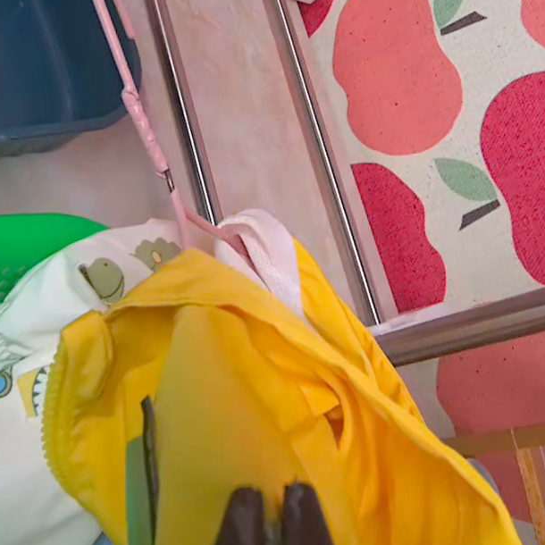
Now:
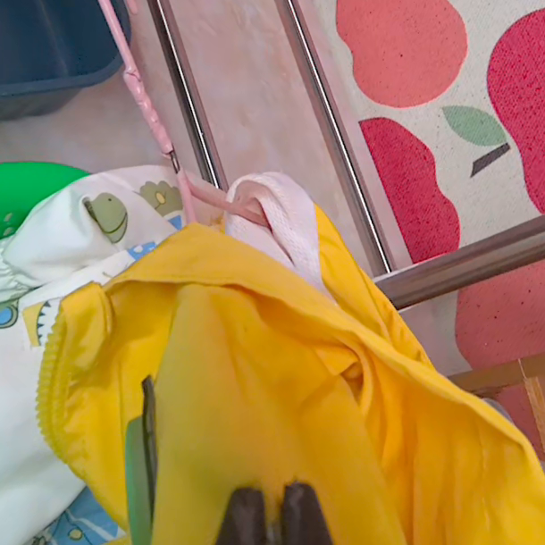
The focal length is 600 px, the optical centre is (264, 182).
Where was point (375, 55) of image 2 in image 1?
[370, 102]
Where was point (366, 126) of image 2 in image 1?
[358, 170]
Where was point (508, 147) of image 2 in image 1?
[498, 204]
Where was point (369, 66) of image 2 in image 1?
[364, 112]
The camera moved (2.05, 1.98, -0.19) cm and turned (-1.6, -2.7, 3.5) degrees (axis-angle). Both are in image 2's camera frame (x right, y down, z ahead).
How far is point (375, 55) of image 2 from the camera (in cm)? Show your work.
Match in image 1: (370, 102)
Lens distortion: small, but non-square pixels can throw off triangulation
Depth ~ 65.2 cm
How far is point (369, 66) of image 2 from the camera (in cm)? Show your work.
Match in image 1: (364, 112)
Lens distortion: small, but non-square pixels can throw off triangulation
Depth ~ 65.7 cm
